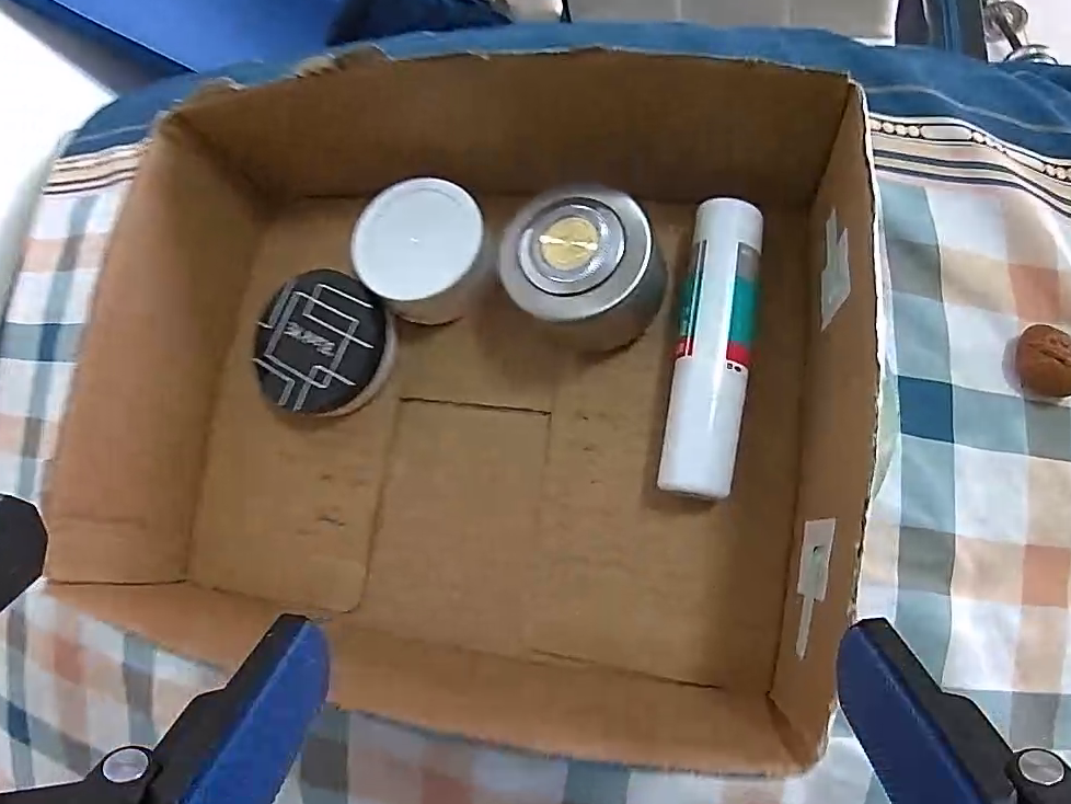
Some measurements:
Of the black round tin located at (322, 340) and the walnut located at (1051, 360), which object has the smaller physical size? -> the walnut
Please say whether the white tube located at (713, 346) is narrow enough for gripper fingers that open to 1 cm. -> no
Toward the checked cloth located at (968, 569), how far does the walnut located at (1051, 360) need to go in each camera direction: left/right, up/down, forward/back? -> 4.6 cm to the left, 9.9 cm down, 0.8 cm forward
